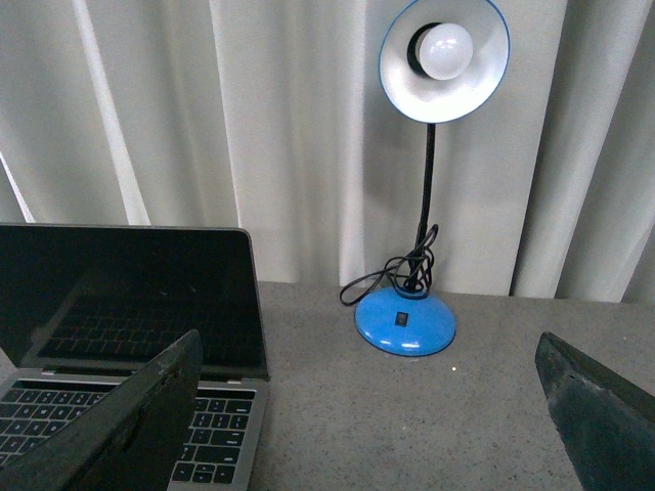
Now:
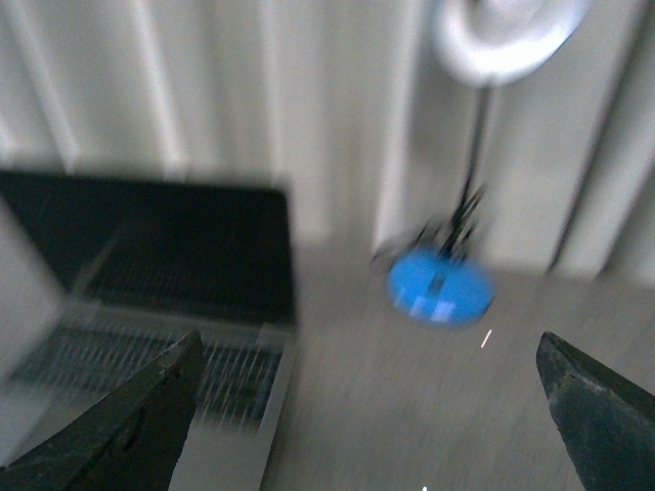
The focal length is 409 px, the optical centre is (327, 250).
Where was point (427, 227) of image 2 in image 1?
[388, 264]
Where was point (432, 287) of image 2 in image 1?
[398, 323]
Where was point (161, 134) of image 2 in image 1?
[120, 186]
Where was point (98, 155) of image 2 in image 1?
[54, 210]
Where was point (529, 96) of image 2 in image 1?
[472, 137]
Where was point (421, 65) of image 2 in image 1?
[371, 113]
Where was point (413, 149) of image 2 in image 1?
[370, 190]
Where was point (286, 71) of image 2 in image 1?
[243, 121]
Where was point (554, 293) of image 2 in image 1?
[514, 319]
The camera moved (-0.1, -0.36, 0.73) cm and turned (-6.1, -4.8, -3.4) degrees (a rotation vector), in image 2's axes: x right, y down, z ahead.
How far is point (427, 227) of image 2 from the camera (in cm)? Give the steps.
In image 1: (388, 264)
Lens distortion: small
With the camera's turn undone = (388, 264) rotated by (6.1, 4.8, 3.4) degrees = (424, 225)
Parallax in x = 424 - 427 = -3 px, too small to triangulate
Estimated depth ≈ 59.0 cm
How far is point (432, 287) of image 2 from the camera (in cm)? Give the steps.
In image 1: (398, 323)
Lens distortion: small
With the camera's turn undone = (398, 323) rotated by (6.1, 4.8, 3.4) degrees = (429, 285)
Parallax in x = 429 - 432 = -3 px, too small to triangulate
Estimated depth ≈ 52.1 cm
